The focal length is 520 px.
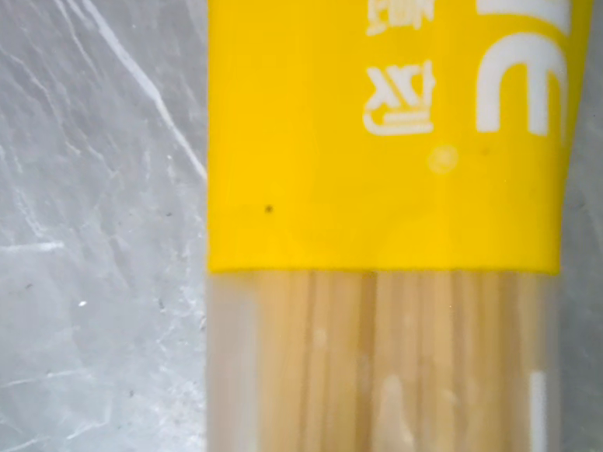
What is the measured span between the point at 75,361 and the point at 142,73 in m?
0.072

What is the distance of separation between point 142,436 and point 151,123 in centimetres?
7.5

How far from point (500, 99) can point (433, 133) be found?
0.033 feet

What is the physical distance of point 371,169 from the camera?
0.069 metres

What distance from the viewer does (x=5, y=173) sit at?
0.154 meters

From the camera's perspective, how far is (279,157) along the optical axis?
74 millimetres

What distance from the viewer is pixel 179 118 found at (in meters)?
0.140

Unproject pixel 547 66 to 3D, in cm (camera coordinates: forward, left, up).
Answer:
(7.0, -3.5, 2.1)

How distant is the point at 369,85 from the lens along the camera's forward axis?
2.84 inches

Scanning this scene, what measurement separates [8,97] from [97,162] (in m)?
0.030

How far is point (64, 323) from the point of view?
0.149m

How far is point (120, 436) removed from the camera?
0.469ft

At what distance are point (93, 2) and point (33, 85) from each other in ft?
0.084

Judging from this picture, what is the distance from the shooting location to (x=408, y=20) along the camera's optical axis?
0.073 metres

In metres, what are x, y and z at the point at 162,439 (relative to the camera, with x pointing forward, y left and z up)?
(0.139, 0.034, -0.051)

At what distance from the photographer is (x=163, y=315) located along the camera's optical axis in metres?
0.140

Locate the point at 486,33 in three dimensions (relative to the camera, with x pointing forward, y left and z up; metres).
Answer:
(0.070, -0.026, 0.025)

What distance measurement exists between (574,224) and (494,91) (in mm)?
56
